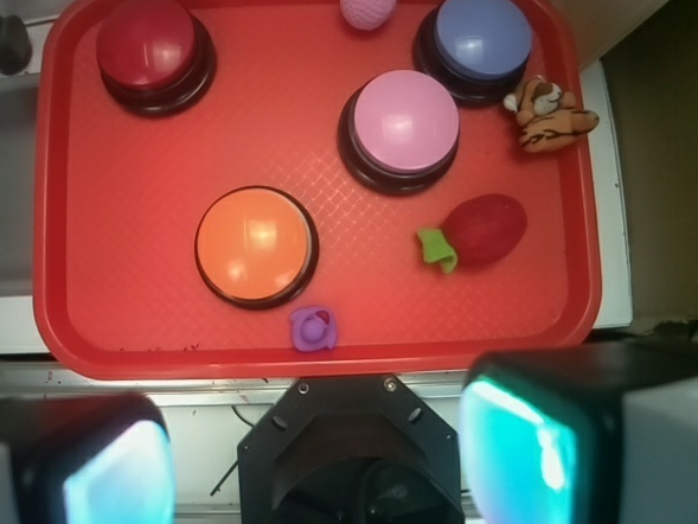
camera depth of the tray near (77, 342): 25.9 cm
measured depth of the surface at (247, 465): 24.5 cm
